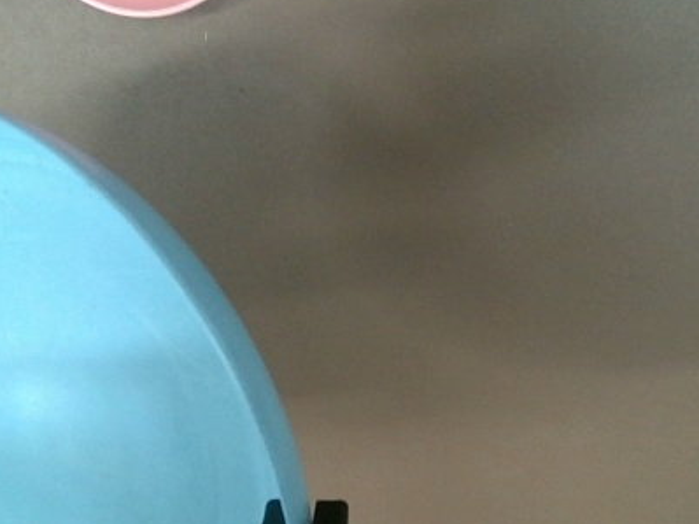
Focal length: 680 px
1. From where this photo was taken, how far away is the surface at (375, 4)? Reply in plain English.
Depth: 314mm.
2. what is distance of the surface at (496, 188) to the camera
Reply in plain English.
Maybe 335mm.
3. Distance of the surface at (577, 155) from camera < 700mm?
yes
4. How far is the surface at (139, 23) beyond the surface at (614, 86) as seen from the camera? Reply in plain English.
by 49mm
5. i need the depth for the surface at (284, 160)
Reply in plain English.
360mm.
6. i need the depth for the surface at (424, 291)
Reply in plain English.
I'd say 371mm.
